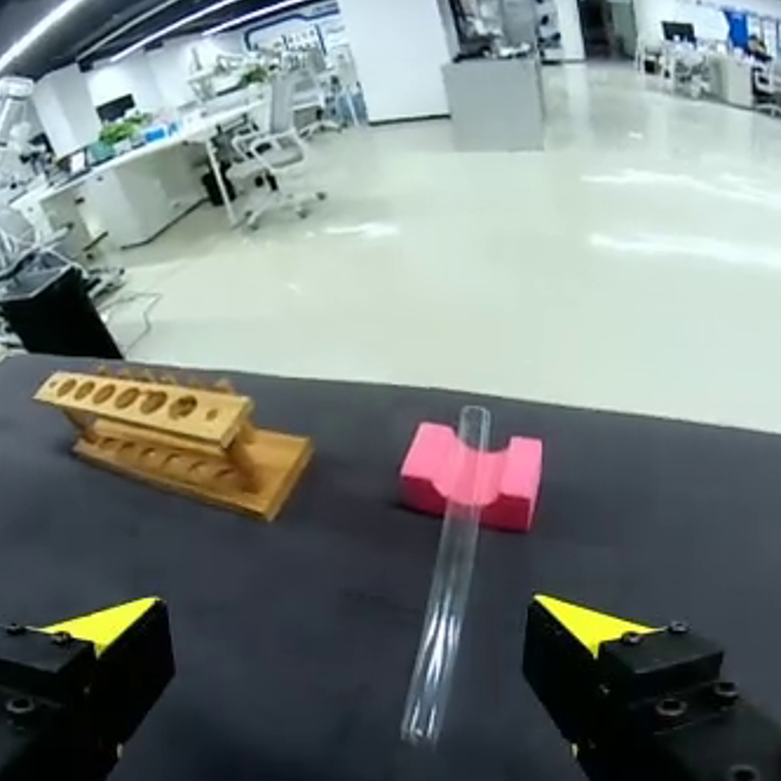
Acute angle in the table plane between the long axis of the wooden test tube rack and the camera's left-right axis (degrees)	20
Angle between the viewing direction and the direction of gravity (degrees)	50
